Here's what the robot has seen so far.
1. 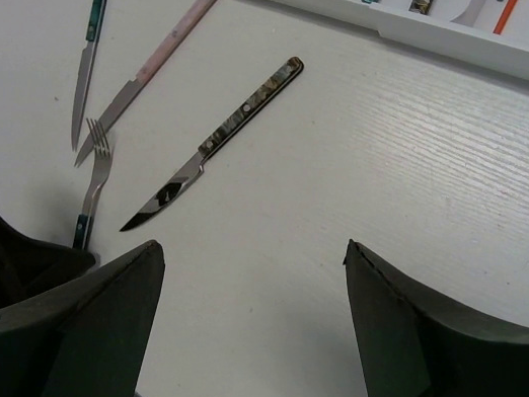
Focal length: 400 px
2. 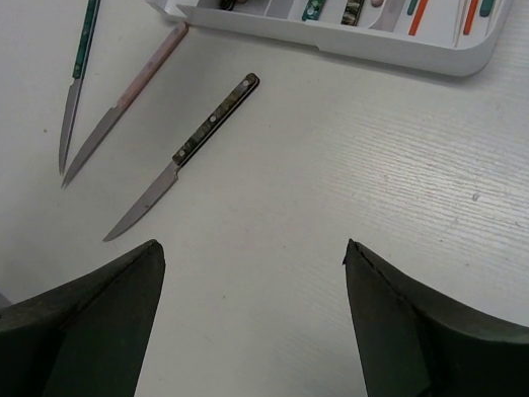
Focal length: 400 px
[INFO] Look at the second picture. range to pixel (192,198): 38.7 cm
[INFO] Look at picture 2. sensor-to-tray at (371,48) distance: 31.1 cm
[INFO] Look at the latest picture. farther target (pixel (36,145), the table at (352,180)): Pixel (36,145)
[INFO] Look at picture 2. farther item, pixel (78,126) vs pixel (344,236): Pixel (78,126)
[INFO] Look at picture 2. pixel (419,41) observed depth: 27.5 cm
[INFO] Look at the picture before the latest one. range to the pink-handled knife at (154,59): 38.8 cm
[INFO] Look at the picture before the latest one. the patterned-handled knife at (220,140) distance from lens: 34.4 cm
